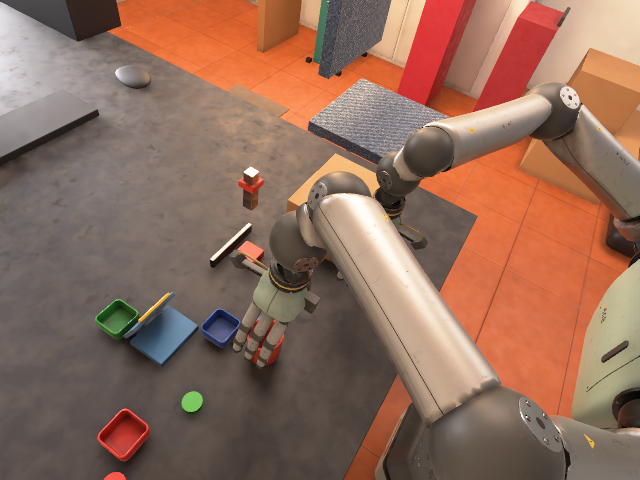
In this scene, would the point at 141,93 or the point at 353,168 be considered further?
the point at 141,93

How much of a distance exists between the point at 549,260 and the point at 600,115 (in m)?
0.93

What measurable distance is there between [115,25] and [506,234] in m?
2.05

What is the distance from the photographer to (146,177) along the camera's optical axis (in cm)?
109.6

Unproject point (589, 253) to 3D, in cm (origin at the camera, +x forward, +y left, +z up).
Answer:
(228.1, -145.5, -7.3)

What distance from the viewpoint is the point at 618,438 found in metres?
0.40

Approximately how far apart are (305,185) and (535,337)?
1449mm

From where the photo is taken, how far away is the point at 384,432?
4.996 feet

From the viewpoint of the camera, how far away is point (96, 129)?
46.74 inches

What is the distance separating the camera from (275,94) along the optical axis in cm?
282.9

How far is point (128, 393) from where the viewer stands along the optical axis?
750 mm

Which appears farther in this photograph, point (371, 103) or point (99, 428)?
point (371, 103)

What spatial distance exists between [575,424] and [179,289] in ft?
2.45

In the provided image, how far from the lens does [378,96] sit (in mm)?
2023

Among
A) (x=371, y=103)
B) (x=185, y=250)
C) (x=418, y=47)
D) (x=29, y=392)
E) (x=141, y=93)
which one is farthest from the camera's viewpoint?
(x=418, y=47)

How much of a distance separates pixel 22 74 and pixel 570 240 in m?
2.56

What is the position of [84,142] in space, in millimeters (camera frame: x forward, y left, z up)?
(1146, 639, 265)

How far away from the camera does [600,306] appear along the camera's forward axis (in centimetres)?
79.2

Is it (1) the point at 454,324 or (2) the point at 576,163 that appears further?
(2) the point at 576,163

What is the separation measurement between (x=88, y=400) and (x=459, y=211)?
0.98 metres

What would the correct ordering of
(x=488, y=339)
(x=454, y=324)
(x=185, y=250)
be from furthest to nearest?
(x=488, y=339), (x=185, y=250), (x=454, y=324)

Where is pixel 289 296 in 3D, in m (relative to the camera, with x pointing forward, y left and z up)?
(0.589, 0.043, -0.079)

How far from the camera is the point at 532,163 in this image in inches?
102.90
